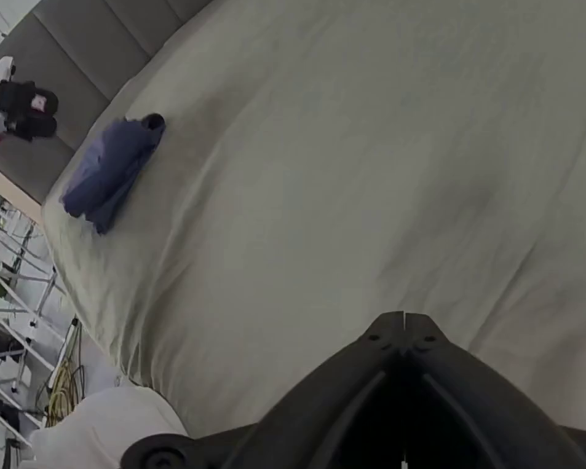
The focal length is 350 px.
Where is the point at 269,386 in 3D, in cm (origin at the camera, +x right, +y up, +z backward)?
(-2.0, -10.0, -22.3)

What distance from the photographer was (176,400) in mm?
265

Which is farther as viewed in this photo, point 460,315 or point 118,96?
point 118,96

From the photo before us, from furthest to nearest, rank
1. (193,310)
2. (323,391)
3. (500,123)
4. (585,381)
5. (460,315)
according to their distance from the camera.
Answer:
(193,310), (500,123), (460,315), (585,381), (323,391)

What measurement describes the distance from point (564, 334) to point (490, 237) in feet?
0.231

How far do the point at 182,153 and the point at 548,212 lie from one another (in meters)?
0.406

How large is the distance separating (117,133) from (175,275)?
0.838 feet

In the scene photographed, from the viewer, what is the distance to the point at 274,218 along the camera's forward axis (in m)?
0.285

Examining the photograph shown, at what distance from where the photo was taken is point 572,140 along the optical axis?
0.546 feet

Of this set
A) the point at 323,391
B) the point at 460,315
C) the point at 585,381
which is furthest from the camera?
the point at 460,315

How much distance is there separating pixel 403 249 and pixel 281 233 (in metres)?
0.100

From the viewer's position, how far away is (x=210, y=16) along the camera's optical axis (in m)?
0.776

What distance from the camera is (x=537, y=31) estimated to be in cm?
21.4

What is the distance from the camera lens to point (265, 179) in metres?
0.312

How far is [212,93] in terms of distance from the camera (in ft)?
1.570

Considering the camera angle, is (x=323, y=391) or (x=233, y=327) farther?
(x=233, y=327)

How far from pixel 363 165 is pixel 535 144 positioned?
0.419 ft

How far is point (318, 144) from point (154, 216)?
21.9cm

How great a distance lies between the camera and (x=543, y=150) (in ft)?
0.580

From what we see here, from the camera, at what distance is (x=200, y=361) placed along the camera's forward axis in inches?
10.48

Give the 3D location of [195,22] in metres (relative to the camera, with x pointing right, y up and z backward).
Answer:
(-0.302, 0.549, -0.832)

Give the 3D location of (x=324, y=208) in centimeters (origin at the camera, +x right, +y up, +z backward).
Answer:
(2.4, 1.9, -25.9)
